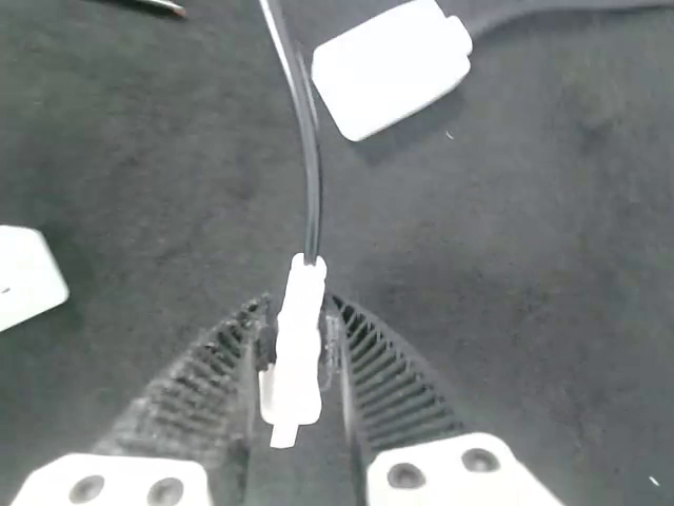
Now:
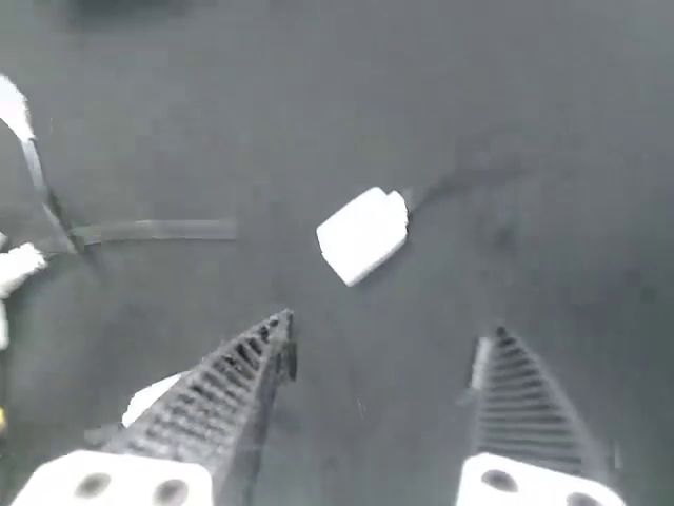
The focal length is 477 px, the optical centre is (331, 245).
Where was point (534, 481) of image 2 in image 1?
on the gripper
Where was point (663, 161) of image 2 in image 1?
out of view
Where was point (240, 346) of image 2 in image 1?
on the gripper
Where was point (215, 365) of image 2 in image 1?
on the gripper
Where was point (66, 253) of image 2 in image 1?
out of view
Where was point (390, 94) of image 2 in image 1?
out of view
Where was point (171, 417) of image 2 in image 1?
on the gripper
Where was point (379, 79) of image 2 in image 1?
out of view
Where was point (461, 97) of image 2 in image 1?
out of view
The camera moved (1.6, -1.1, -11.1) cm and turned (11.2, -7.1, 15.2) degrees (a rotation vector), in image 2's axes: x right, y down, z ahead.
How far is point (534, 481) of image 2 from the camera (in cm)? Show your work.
In image 1: it moves with the camera, so can't triangulate
Depth ~ 7.3 cm
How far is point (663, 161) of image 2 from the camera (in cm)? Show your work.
In image 1: out of view, so can't triangulate
Depth ~ 28.7 cm
